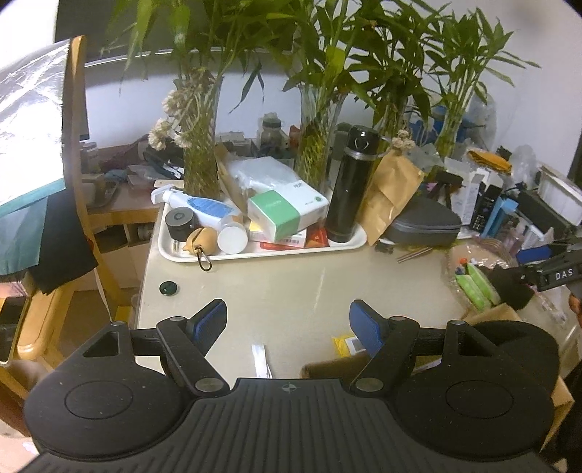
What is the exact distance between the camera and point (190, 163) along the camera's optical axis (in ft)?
1.766

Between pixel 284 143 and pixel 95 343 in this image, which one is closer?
pixel 95 343

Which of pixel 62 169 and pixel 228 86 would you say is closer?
pixel 62 169

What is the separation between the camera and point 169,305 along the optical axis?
0.388 metres

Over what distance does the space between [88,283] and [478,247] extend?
1315 mm

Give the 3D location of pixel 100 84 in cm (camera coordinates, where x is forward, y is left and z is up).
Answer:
(73.6, 74.7, 62.6)

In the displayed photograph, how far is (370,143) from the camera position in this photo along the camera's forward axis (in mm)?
439

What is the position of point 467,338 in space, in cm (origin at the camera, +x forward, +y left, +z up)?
(7.8, -6.5, -3.5)

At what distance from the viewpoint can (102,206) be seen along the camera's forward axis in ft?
2.311

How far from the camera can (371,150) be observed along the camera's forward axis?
448 millimetres

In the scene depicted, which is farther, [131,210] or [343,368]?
[131,210]

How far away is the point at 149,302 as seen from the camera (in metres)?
0.384

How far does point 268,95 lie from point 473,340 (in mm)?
1079

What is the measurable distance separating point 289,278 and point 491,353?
0.413m

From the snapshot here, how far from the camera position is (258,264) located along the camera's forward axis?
0.489 metres

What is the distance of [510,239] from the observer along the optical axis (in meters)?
0.545

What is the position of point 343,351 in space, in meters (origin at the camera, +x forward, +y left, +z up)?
(0.328, -0.073, -0.143)

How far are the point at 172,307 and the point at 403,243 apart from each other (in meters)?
0.473

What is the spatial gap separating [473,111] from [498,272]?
1.106m

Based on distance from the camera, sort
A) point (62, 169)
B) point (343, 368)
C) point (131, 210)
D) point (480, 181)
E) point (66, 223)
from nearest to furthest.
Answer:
point (343, 368) < point (62, 169) < point (66, 223) < point (480, 181) < point (131, 210)

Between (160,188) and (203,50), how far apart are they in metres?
0.331

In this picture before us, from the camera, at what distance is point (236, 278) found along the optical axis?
0.456 meters

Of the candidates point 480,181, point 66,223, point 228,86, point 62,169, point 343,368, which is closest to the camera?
point 343,368
